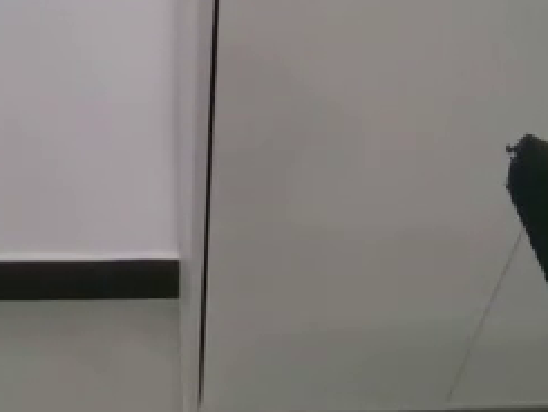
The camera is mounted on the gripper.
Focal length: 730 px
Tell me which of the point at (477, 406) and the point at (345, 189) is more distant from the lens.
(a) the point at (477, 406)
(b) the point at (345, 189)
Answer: a
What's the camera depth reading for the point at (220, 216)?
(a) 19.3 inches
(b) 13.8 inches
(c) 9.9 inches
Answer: a
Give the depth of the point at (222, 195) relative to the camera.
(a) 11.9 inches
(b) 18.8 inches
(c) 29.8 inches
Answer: b
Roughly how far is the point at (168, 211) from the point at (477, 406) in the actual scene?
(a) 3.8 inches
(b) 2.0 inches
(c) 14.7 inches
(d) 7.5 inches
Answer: c
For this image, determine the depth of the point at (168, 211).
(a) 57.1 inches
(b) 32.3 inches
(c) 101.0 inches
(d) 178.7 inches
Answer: b
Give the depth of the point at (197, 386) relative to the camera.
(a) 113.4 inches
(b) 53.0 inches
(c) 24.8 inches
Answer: c
